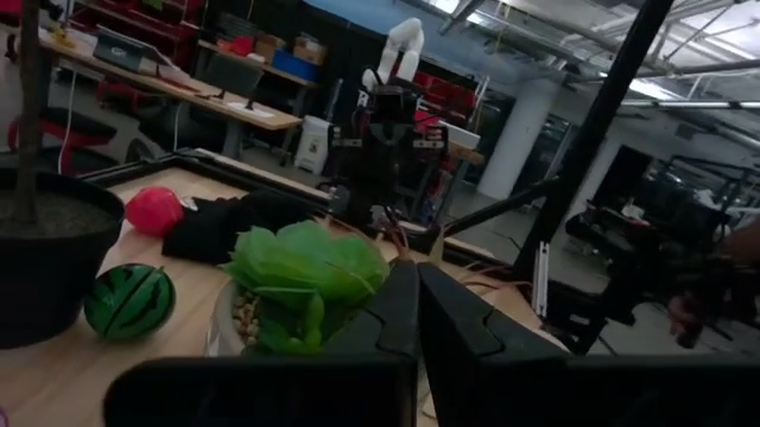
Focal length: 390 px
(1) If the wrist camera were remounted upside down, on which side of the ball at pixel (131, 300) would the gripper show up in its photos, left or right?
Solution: Left
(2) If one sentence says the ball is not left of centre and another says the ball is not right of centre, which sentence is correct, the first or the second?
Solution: The second
